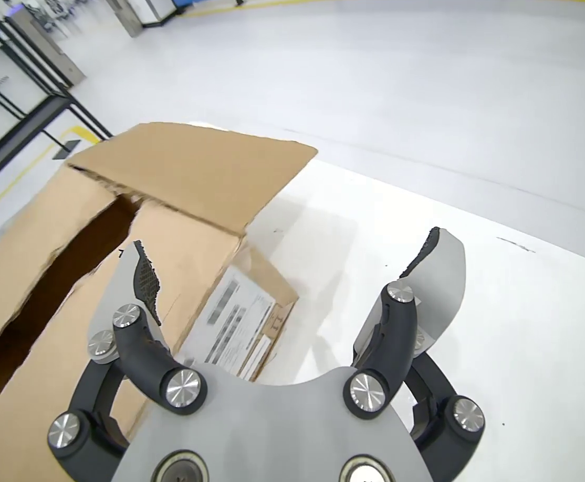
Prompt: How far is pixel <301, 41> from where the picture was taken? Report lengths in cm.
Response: 190 centimeters

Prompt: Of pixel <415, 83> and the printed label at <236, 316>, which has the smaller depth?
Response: the printed label at <236, 316>

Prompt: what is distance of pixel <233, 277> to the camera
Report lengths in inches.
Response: 7 inches

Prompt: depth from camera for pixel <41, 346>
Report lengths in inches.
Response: 7 inches

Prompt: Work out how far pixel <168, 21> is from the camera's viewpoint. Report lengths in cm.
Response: 330 centimeters

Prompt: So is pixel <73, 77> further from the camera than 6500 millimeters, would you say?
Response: no

